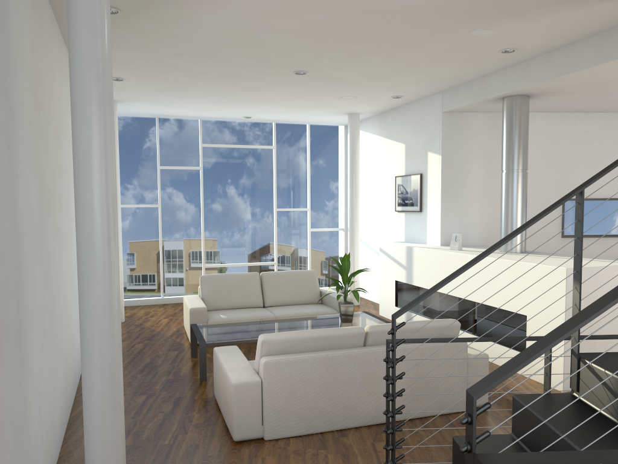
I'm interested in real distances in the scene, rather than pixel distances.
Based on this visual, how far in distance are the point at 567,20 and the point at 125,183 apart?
5.29 metres

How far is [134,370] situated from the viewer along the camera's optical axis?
165 inches

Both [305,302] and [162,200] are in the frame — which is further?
[162,200]

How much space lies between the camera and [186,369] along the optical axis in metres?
4.18

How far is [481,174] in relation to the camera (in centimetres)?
548

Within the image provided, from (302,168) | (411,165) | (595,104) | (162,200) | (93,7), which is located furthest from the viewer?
(302,168)

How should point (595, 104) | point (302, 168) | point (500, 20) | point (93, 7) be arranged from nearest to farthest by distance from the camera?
point (93, 7)
point (500, 20)
point (595, 104)
point (302, 168)

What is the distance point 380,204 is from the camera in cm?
677

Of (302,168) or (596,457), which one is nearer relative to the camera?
(596,457)

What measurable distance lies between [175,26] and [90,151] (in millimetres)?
1801

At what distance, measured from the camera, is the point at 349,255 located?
4.47 metres

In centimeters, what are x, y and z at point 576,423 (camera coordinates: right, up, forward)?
(94, -62, 188)

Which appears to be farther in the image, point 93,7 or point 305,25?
point 305,25

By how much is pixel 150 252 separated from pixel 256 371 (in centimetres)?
437

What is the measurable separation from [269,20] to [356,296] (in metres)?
2.18

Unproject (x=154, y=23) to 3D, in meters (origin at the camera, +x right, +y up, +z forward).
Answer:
(-0.96, 1.38, 3.32)

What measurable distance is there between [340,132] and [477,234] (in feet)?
9.68

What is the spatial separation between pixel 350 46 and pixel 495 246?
7.56 ft

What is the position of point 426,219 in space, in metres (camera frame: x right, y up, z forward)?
(1.27, 0.29, 5.74)

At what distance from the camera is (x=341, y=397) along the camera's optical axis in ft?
9.90

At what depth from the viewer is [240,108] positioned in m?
6.24

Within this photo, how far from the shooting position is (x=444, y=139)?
5.44 metres

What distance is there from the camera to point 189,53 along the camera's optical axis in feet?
13.1
